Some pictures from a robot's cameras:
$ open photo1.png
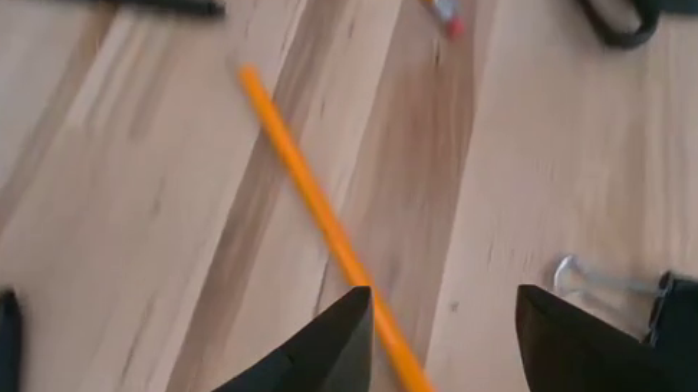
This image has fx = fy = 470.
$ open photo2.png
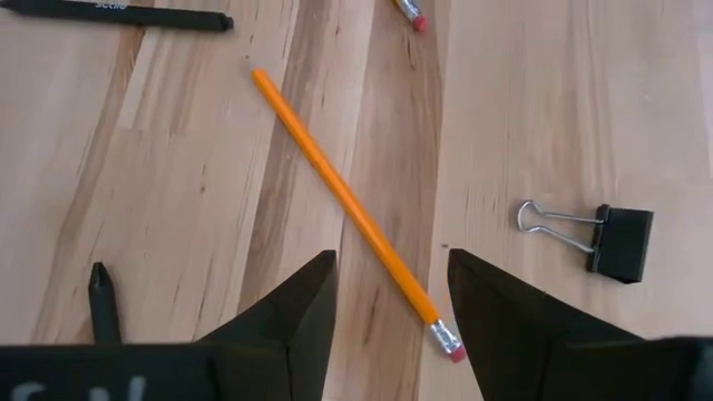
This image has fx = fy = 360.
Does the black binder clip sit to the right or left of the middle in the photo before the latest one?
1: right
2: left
1
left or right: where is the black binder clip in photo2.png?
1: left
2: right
2
